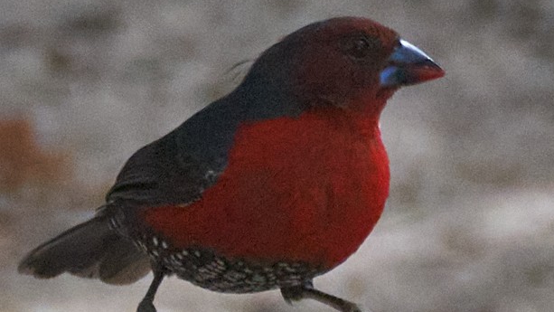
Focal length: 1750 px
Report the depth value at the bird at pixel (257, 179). Roughly 0.432 metres from the viewpoint.
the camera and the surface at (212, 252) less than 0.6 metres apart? yes
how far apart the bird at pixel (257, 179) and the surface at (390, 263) ~0.183 metres
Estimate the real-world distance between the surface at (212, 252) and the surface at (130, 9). I get 0.187 metres.
